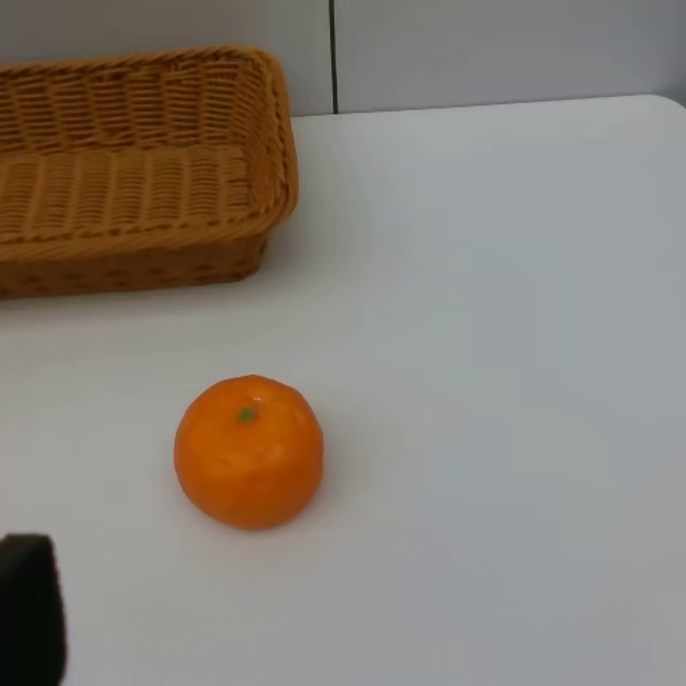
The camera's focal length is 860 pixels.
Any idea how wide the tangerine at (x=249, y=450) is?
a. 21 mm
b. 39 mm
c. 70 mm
c.
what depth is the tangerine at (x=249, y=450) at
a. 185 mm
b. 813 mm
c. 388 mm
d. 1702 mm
c.
